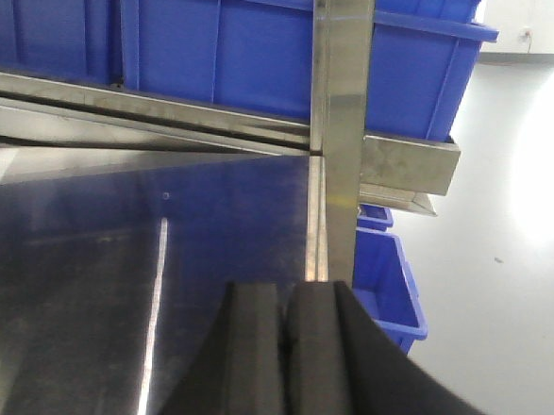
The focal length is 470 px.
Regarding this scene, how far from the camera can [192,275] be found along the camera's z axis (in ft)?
1.174

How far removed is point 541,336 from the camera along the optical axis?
167.1cm

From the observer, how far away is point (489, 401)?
4.685 ft

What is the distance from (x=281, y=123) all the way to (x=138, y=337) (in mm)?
338

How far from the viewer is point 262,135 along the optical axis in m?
0.580

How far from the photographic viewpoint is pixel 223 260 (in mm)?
376

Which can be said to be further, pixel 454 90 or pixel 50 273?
pixel 454 90

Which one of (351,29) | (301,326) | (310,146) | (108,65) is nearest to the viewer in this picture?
(301,326)

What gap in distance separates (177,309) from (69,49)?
0.463 metres

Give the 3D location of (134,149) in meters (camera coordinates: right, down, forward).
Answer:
(-0.175, -0.072, 0.577)

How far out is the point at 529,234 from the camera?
2.344m

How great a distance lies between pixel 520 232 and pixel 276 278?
7.733 feet

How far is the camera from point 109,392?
26.6cm

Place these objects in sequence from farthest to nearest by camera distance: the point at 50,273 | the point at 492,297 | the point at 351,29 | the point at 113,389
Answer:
the point at 492,297 > the point at 351,29 > the point at 50,273 > the point at 113,389

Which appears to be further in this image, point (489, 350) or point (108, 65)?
point (489, 350)

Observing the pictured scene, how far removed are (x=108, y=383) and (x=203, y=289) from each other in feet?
0.300

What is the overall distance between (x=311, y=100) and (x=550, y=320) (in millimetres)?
1662

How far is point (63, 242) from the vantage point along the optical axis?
39.8 centimetres

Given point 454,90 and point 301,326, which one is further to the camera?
point 454,90

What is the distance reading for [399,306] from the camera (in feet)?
3.914

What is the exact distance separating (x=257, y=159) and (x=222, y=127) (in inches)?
2.46

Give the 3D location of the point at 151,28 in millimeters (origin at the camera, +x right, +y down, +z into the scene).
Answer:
(-148, -212, 549)

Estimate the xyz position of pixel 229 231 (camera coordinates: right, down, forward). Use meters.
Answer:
(-0.042, 0.021, 0.418)
